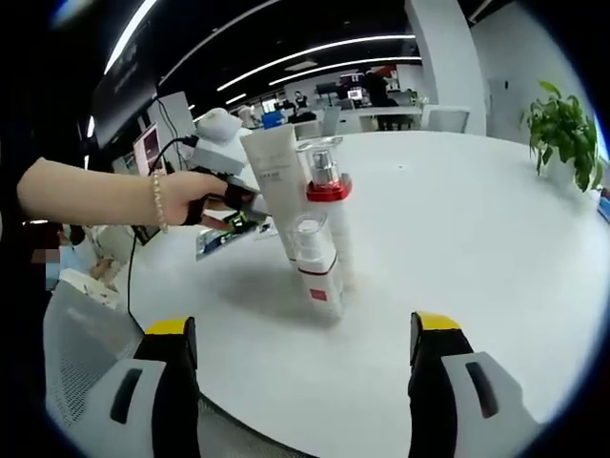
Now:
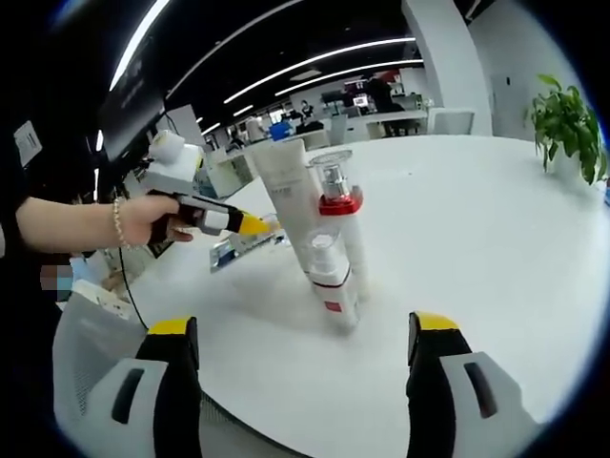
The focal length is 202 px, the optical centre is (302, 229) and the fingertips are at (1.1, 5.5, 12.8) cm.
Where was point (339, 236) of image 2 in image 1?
[326, 222]
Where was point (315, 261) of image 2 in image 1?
[300, 247]
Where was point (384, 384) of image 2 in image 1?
[376, 380]
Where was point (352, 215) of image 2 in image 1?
[340, 202]
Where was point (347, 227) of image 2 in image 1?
[334, 214]
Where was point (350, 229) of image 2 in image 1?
[337, 216]
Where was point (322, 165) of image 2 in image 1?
[312, 150]
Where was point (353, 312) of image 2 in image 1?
[338, 301]
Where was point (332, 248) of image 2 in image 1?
[318, 234]
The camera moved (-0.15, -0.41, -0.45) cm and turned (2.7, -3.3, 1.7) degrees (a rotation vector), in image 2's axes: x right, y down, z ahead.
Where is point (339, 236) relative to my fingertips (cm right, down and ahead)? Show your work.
In image 1: (326, 222)
Lens distortion: small
With the camera's turn undone = (326, 222) rotated by (-2.7, 3.3, -1.7) degrees = (338, 231)
Disparity in y = 231 - 236 = -5 px, too small to triangulate
Depth ~ 14.9 cm
Right of the camera = (x - centre x) * depth / focal length = (339 - 302) * 14.9 / 202 = 2.7 cm
Down from the camera = (y - centre y) * depth / focal length = (236 - 229) * 14.9 / 202 = 0.5 cm
Offset = (right, down, depth) - fingertips = (2.7, 0.5, 14.9) - (1.1, 5.5, 12.8) = (1.6, -5.0, 2.1) cm
Would closing now pinch that exact spot? no
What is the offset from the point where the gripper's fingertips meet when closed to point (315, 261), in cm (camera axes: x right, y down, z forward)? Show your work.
In image 1: (300, 247)
Lens distortion: small
With the camera's turn undone = (300, 247) rotated by (-2.7, 3.3, -1.7) degrees = (312, 257)
Disparity in y = 257 - 261 = -4 px, too small to triangulate
Depth ~ 15.5 cm
Right of the camera = (x - centre x) * depth / focal length = (315 - 302) * 15.5 / 202 = 1.0 cm
Down from the camera = (y - centre y) * depth / focal length = (261 - 229) * 15.5 / 202 = 2.5 cm
Offset = (right, down, depth) - fingertips = (1.0, 2.5, 15.5) - (1.1, 5.5, 12.8) = (-0.1, -3.0, 2.7) cm
Would closing now pinch that exact spot? no
